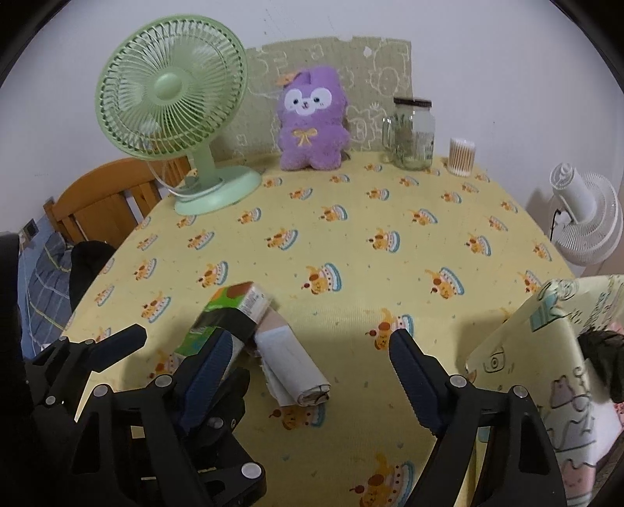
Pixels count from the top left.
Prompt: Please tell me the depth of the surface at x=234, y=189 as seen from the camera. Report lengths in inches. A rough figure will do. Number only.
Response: 15

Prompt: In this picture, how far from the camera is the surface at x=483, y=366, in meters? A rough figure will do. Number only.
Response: 0.11

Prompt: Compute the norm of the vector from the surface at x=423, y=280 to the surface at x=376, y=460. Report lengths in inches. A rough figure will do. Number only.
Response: 6

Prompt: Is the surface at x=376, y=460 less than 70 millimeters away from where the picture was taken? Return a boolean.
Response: false

